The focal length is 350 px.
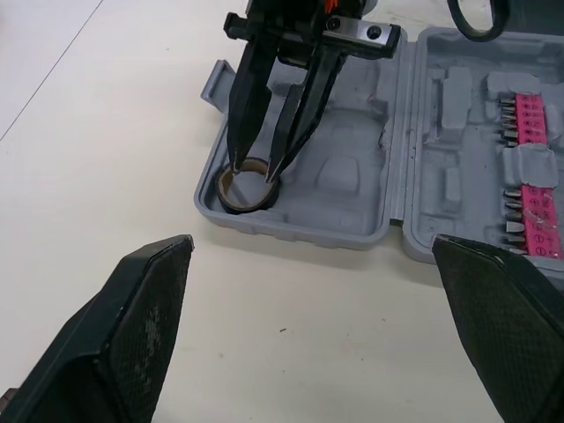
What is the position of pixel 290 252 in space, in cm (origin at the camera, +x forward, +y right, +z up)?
(21.5, 0.4, -2.5)

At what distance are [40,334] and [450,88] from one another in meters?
0.314

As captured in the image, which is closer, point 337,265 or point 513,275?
point 513,275

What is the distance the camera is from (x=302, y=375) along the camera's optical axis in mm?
185

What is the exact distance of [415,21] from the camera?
1.023 ft

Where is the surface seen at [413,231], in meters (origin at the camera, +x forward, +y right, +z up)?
(0.198, 0.074, -0.011)

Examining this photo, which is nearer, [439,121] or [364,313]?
[364,313]

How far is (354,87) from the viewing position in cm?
26.5

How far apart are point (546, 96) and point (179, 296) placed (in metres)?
0.281

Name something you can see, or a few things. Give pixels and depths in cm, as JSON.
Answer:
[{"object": "tape roll", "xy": [246, 188], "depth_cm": 22.9}]

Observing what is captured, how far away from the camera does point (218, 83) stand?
0.819 feet

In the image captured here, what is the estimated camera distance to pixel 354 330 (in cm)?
19.2

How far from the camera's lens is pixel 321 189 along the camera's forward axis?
8.88 inches

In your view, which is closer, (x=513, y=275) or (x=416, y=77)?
(x=513, y=275)

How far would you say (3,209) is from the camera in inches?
10.20

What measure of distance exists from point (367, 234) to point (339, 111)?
0.327 feet

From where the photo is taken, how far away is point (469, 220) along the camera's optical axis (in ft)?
0.686

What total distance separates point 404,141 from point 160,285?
196mm
